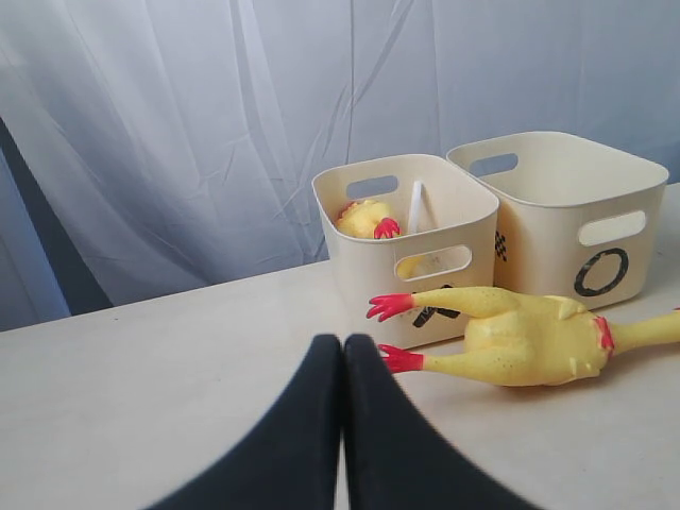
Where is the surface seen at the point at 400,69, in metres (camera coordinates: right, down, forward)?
(0.097, -0.256, 0.831)

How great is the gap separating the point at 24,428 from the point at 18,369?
121 millimetres

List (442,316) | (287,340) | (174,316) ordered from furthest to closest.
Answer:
(174,316)
(287,340)
(442,316)

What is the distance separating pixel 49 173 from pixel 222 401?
58.3cm

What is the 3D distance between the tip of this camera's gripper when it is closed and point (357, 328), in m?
0.475

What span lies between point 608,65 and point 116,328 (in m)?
0.879

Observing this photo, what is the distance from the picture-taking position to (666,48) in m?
0.902

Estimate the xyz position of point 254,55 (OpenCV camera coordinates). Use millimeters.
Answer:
(-125, -261, 781)

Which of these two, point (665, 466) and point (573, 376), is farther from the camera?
point (573, 376)

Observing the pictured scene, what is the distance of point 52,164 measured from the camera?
88.3 cm

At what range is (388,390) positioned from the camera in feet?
0.296

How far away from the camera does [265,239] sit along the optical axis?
94.0 centimetres

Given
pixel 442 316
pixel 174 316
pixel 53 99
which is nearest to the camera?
pixel 442 316

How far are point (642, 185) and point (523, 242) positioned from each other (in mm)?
156

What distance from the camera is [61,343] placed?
0.670 meters

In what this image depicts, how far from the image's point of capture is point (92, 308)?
42.57 inches

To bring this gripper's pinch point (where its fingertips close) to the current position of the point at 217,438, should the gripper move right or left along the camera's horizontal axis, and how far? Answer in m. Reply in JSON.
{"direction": "left", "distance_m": 0.115}

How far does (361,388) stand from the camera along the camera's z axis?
0.091 m

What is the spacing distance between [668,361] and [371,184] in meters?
0.421

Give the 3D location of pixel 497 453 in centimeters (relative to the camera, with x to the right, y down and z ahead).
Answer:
(13.2, 18.4, 43.9)

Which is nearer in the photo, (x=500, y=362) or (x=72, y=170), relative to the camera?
(x=500, y=362)

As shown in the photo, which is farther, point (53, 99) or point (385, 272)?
point (53, 99)

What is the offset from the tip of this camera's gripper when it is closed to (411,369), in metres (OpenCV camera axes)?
(0.061, 0.086, 0.331)

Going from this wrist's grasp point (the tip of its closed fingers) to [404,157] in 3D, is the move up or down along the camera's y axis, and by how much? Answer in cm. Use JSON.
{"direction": "up", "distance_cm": 13.4}

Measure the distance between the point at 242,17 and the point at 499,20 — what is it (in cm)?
40.0

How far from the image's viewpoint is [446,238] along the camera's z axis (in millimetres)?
504

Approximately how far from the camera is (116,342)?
65.8 centimetres
